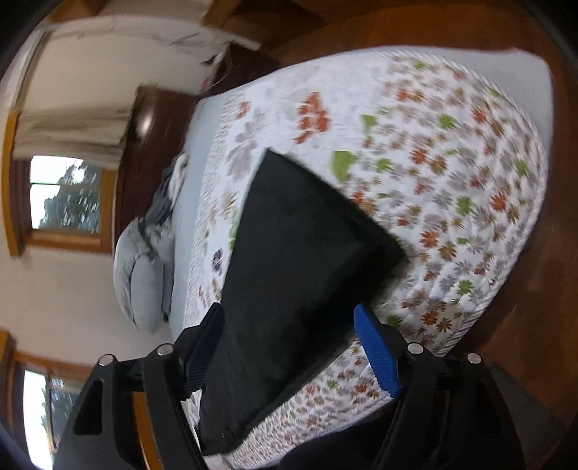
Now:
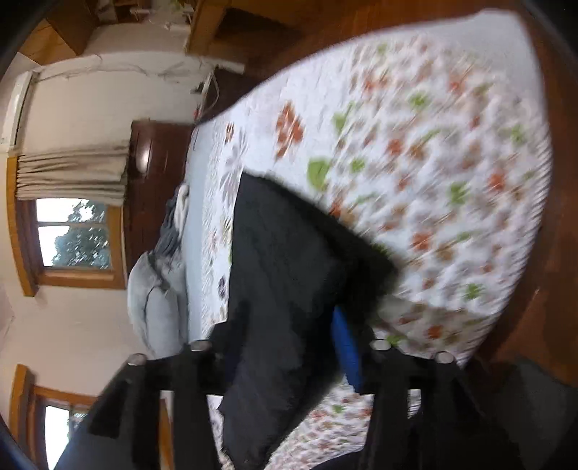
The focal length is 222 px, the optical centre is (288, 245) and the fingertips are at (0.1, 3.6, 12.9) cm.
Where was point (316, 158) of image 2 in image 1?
[341, 150]
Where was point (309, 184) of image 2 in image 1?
[331, 171]
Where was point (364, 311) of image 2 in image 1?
[372, 290]
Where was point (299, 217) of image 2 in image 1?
[322, 200]
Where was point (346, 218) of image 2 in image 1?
[366, 207]
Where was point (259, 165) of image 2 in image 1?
[277, 146]
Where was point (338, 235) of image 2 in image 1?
[361, 222]
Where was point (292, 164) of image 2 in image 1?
[315, 151]
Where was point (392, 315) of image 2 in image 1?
[397, 298]
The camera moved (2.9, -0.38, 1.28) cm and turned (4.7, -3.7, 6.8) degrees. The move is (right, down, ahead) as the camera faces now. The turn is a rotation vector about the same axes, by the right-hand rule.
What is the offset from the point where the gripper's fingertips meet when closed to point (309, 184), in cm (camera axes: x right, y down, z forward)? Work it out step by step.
Same point in image 1: (331, 171)
Lens distortion: small
With the camera's turn undone = (331, 171) rotated by (-4.7, 3.7, -6.8) degrees = (337, 185)
Disparity in x = 337 - 309 = 28 px
Pixels from centre = 337 - 288 = 49 px
Depth = (focal length * move right - pixels from centre * move ahead) / disparity = (222 * 2.9 - 49 * 1.28) / 28 = (643.8 - 62.72) / 28 = 581.08 / 28 = 20.8 cm
Right of the camera: about 1.9 cm
Down from the camera: about -5.9 cm
From the fingertips = (right, down, depth) - fingertips = (1.9, -5.9, 20.8) - (0.1, 3.6, 12.9) = (1.8, -9.5, 7.9) cm
Between the fingers? no
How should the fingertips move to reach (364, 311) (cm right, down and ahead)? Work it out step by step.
Same point in image 1: (372, 290)
Lens distortion: small
With the camera's turn undone = (372, 290) rotated by (-4.7, 3.7, -6.8) degrees = (397, 299)
Disparity in x = 397 - 364 = 33 px
Pixels from centre = 397 - 288 = 109 px
Depth = (focal length * move right - pixels from centre * move ahead) / disparity = (222 * 2.9 - 109 * 1.28) / 33 = (643.8 - 139.52) / 33 = 504.28 / 33 = 15.3 cm
Right of the camera: about 5.6 cm
Down from the camera: about 4.9 cm
From the fingertips = (right, down, depth) - fingertips = (5.6, 4.9, 15.3) - (0.1, 3.6, 12.9) = (5.5, 1.3, 2.4) cm
Between the fingers? no
